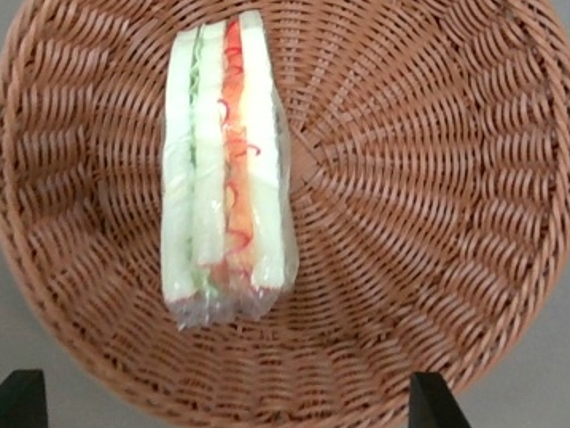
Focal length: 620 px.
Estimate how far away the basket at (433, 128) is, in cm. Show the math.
Real span ~ 29.1 cm
Opposite edges: (19, 284), (552, 11)
Apparent span = sqrt((552 - 19)**2 + (284 - 11)**2) = 599 px
Depth = focal length * real span / apparent span = 620 * 29.1 / 599 = 30.1 cm
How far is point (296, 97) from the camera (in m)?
0.332
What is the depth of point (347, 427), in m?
0.322
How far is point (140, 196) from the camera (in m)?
0.346
